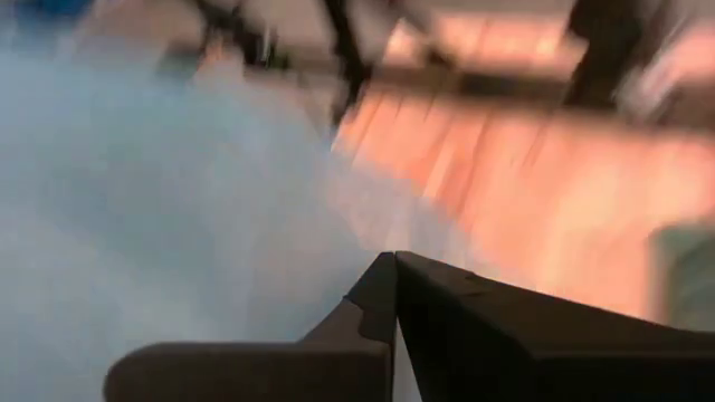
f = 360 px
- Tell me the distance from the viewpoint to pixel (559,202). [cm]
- around 46.1 cm
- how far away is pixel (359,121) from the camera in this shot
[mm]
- around 617 mm
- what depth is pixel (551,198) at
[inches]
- around 18.4 in
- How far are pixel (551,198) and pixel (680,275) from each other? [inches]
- around 6.1 in
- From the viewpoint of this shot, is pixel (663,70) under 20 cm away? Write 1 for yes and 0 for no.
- 0
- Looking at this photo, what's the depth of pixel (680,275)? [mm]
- around 347 mm
